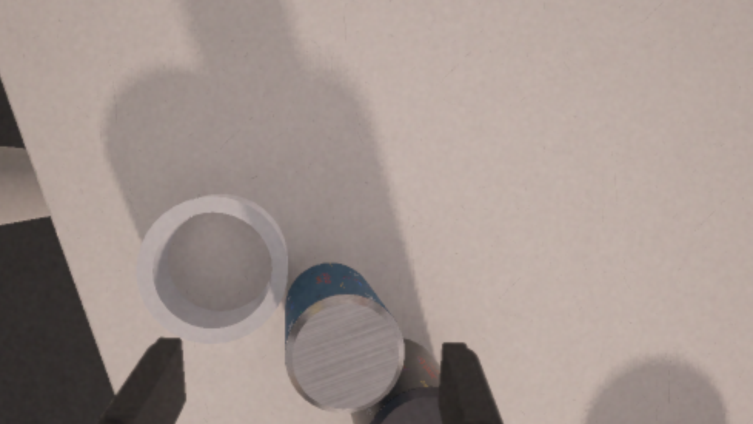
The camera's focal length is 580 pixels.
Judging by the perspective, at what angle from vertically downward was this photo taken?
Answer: 10°
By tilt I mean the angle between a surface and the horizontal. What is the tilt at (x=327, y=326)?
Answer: 0°
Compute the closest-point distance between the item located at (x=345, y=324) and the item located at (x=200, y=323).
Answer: 6 mm
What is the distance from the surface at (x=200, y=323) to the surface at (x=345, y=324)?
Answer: 123 mm
